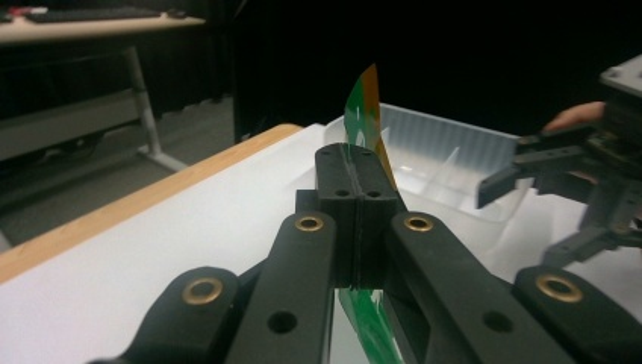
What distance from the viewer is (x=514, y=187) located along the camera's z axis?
0.875 feet

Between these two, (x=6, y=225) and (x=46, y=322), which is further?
(x=6, y=225)

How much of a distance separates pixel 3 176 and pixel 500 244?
2.113 metres

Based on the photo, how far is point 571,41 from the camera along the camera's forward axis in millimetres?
696

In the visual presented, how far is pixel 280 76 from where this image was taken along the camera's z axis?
1366 mm

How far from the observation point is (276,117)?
4.844ft

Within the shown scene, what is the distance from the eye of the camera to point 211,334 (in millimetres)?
50

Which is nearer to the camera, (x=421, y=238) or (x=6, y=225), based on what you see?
(x=421, y=238)

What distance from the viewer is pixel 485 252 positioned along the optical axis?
354mm

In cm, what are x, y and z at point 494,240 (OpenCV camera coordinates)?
(17.8, 6.0, 33.7)

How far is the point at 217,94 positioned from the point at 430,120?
7.557 ft

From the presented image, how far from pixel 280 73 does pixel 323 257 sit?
138.3 cm

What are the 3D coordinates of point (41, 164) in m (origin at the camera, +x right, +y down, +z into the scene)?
(-1.454, -0.092, 1.694)

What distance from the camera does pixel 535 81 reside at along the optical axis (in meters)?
0.765

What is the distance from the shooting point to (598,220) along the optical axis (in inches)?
8.81

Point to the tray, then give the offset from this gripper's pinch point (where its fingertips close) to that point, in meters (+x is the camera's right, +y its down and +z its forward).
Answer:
[438, 152], offset (0.158, -0.037, 0.348)

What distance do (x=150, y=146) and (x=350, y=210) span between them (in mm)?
1881
